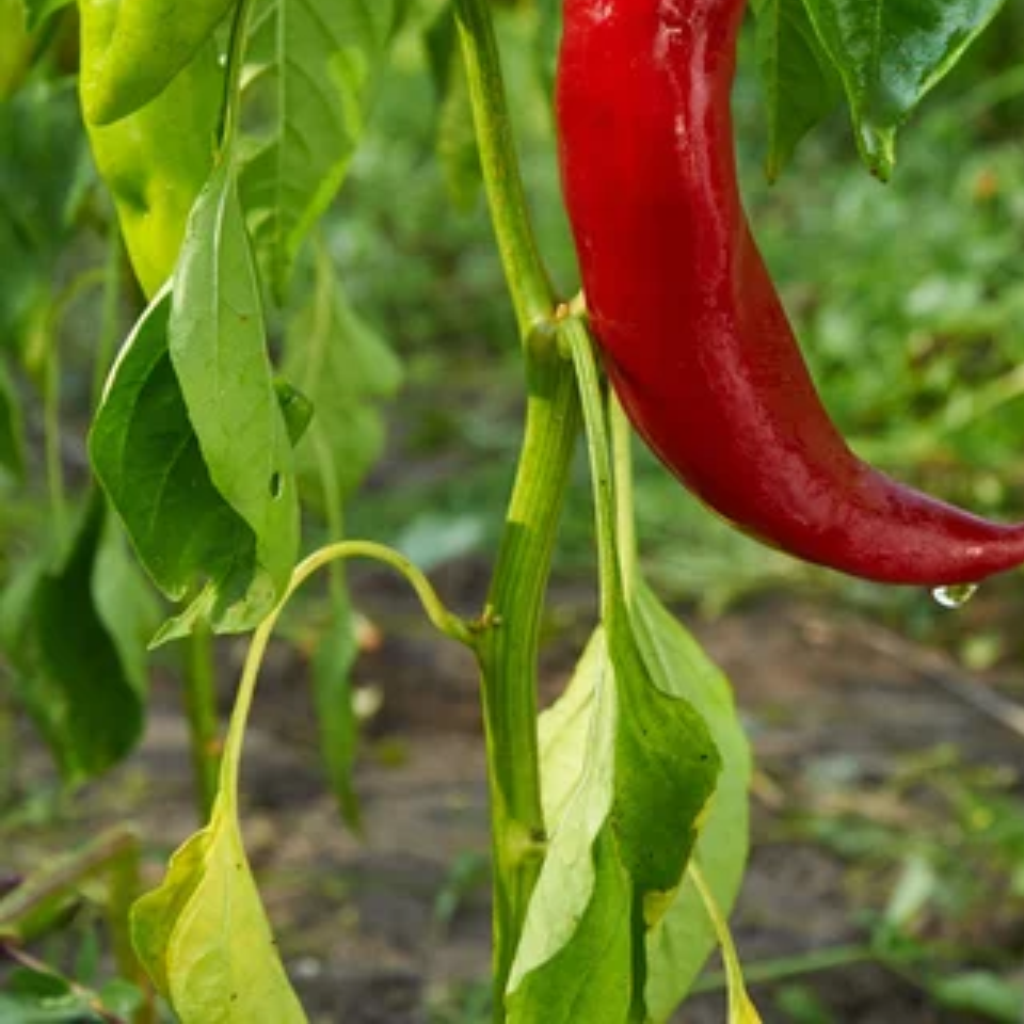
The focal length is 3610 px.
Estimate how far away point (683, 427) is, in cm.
68.3
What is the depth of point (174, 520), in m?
0.659
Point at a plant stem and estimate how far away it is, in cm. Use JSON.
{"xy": [500, 168], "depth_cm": 70.3}
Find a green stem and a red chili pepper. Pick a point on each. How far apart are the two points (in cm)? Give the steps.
Green stem: pixel (526, 638), depth: about 70.6 cm
Red chili pepper: pixel (712, 260), depth: about 67.6 cm
Difference in the image plane: about 8.3 cm
Depth difference = 70.6 - 67.6 = 3.0 cm
Straight-line distance = sqrt(difference in the image plane^2 + depth difference^2) = sqrt(8.3^2 + 3.0^2) = 8.8 cm
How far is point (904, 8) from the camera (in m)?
0.599
